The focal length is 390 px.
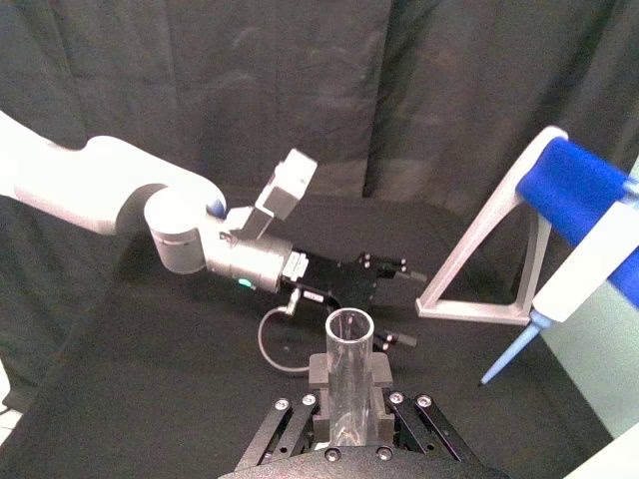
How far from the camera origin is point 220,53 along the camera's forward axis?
2.277 feet

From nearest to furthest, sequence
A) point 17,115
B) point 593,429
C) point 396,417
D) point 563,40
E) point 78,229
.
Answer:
point 396,417 → point 593,429 → point 563,40 → point 17,115 → point 78,229

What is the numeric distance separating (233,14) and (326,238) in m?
0.411

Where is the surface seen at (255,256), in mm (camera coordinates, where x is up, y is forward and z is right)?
(-17, 399, -64)

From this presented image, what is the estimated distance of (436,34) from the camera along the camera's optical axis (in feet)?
2.249

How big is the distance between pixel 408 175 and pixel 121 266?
1.893ft

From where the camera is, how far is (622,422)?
74.2 cm

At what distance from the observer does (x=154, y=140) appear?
2.625 feet

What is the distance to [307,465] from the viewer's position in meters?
0.095

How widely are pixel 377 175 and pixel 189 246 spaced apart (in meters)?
0.527

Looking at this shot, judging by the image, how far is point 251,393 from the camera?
16.31 inches

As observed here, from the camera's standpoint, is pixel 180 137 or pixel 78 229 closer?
pixel 180 137

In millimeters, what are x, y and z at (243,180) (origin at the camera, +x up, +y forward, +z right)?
(128, 838, -161)

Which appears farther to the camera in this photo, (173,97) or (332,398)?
(173,97)

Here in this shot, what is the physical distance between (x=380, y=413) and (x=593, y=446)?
42.7 cm

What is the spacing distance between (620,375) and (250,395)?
2.401ft

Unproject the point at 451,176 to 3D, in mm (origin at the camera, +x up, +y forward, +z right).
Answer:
(136, 834, 282)

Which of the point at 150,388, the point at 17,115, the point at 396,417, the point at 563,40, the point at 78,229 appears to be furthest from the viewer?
the point at 78,229

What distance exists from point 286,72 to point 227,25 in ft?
0.405

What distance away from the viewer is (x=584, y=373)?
32.44 inches

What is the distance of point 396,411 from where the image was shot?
0.428 ft

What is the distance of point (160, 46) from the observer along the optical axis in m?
0.696

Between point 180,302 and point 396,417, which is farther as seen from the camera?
point 180,302
